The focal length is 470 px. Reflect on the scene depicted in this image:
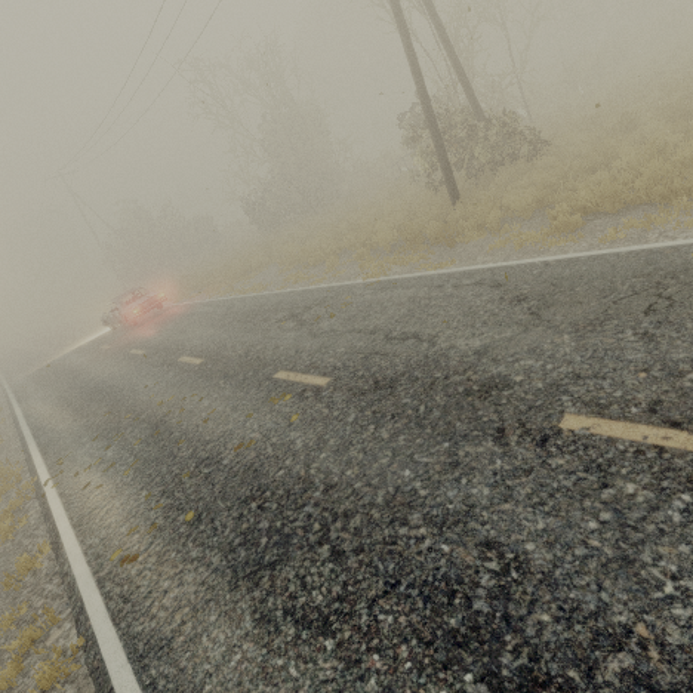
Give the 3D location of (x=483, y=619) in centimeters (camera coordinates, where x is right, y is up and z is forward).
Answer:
(84, -165, 312)

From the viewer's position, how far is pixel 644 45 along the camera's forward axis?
2469 centimetres

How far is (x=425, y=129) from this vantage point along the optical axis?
1484cm

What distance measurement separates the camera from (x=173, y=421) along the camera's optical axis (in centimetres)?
847

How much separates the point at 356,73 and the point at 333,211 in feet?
105

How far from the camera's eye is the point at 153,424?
8.86 metres

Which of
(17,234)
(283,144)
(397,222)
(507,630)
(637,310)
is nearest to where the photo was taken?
(507,630)

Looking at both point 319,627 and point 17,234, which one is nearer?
point 319,627

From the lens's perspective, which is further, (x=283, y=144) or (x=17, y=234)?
(x=17, y=234)

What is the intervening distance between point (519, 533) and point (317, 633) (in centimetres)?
160

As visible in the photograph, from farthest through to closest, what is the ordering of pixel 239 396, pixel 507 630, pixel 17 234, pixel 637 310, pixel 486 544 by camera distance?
pixel 17 234 > pixel 239 396 > pixel 637 310 > pixel 486 544 > pixel 507 630

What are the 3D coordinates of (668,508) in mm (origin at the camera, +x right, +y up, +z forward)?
(2012, -995, 3129)

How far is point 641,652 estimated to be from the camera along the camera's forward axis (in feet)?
8.55

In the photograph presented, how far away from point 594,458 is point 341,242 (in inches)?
588

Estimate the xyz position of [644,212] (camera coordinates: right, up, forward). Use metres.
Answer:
(4.73, 2.15, 7.42)

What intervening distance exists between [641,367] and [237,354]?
25.0 ft

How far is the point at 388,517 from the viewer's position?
418cm

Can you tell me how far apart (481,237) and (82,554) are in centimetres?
904

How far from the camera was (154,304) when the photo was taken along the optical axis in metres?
20.4

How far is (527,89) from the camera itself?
23024mm

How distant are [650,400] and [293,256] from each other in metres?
14.7

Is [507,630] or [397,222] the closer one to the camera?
[507,630]
